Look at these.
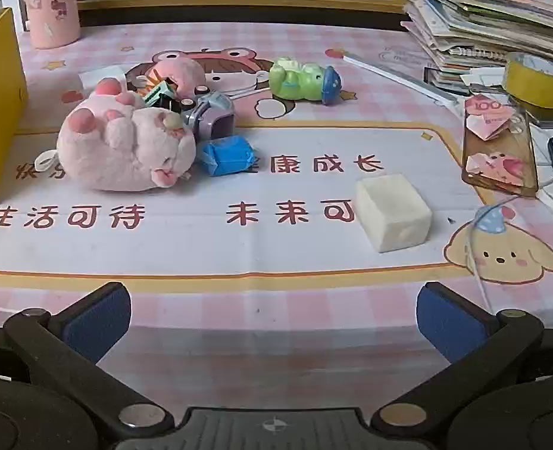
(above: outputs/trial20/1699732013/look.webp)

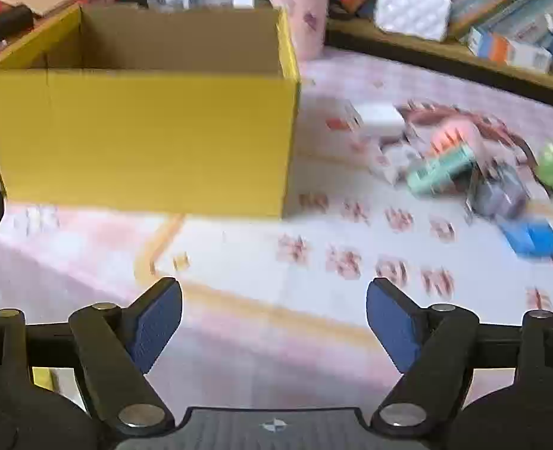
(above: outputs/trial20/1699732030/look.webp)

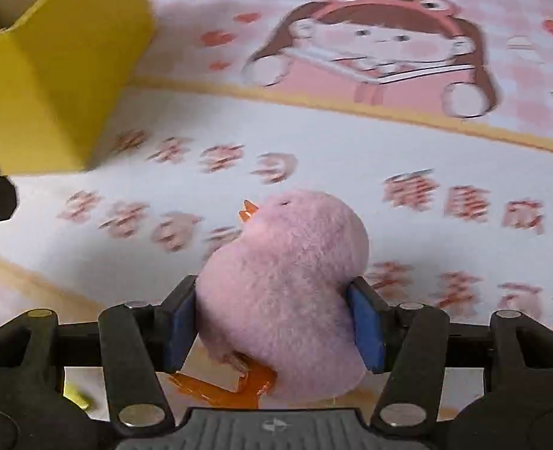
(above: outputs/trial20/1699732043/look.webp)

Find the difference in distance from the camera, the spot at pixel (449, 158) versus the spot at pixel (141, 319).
18.0 centimeters
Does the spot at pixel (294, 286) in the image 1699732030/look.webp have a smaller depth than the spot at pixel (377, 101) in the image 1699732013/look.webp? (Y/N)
Y
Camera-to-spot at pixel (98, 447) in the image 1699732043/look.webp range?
5.1 centimeters
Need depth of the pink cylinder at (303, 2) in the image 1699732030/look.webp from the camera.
59.2 centimeters
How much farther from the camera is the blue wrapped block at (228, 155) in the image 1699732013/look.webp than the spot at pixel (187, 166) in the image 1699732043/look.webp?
7.0 centimeters
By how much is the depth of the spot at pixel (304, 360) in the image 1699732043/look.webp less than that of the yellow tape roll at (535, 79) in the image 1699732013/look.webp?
34.9 centimeters
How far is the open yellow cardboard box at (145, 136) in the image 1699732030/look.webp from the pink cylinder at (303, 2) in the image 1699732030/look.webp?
41.4 centimeters
